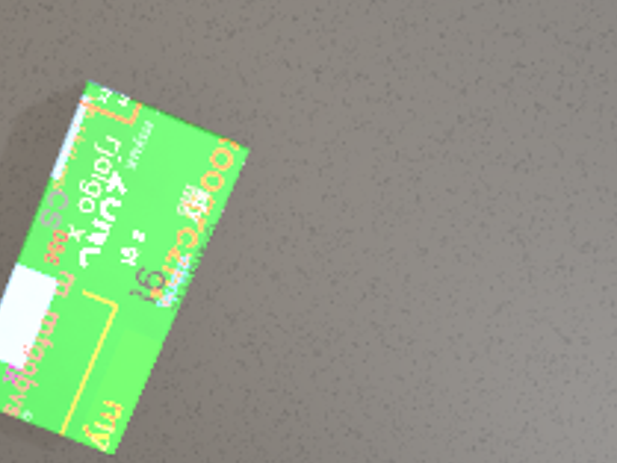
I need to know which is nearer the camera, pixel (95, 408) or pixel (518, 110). Pixel (95, 408).
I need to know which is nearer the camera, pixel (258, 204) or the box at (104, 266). The box at (104, 266).
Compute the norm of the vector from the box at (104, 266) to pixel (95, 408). 0.060 metres.
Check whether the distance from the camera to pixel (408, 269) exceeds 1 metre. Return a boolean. False
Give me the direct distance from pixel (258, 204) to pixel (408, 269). 0.075 metres.
